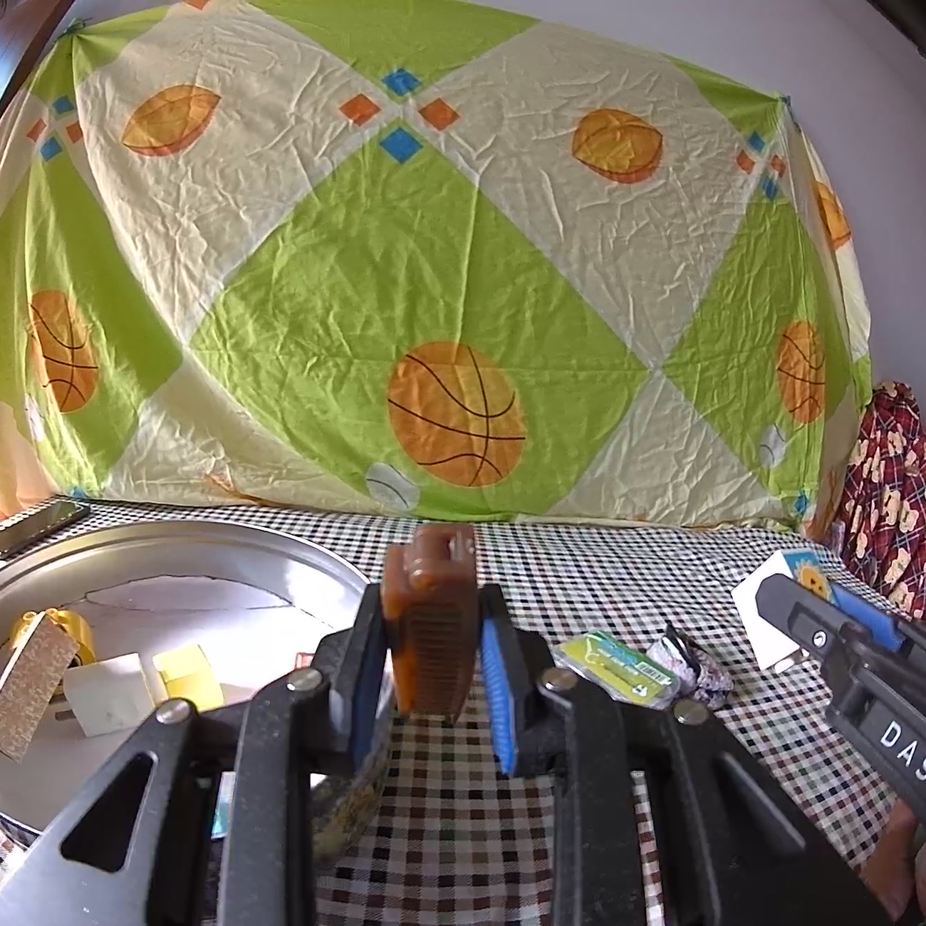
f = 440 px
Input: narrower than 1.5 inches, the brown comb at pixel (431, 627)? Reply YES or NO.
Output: YES
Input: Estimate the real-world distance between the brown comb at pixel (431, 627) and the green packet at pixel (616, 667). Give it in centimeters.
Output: 18.6 centimeters
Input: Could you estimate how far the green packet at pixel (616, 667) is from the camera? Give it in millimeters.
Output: 234 millimeters
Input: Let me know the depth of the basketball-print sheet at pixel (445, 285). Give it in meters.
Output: 0.422 meters
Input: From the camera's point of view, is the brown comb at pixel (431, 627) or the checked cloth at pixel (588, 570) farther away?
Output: the checked cloth
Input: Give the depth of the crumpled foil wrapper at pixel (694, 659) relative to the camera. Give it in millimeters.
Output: 225 millimeters
